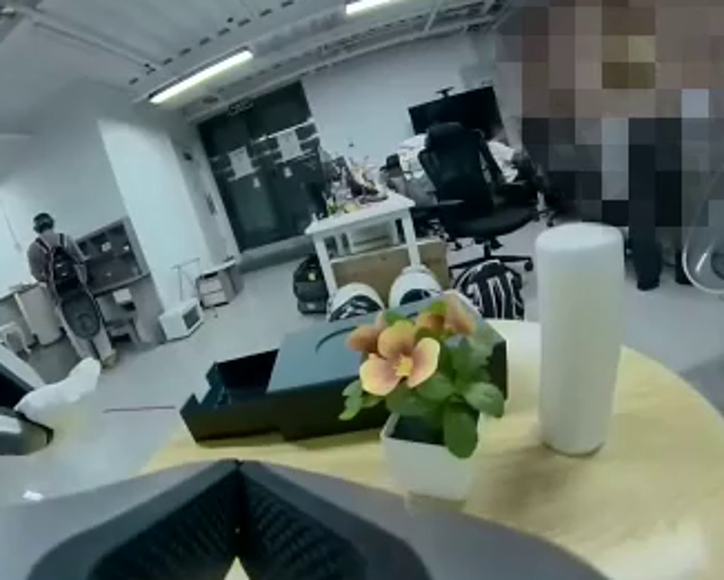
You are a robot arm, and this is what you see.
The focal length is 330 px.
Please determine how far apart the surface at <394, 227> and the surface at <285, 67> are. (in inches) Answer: 119.5 in
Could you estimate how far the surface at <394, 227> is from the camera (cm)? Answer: 309.3 cm
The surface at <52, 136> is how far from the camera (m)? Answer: 2.365 m
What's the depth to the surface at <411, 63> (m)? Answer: 4.464 m
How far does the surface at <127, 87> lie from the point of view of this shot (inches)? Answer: 114.4 in
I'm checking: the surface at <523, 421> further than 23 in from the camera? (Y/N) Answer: N
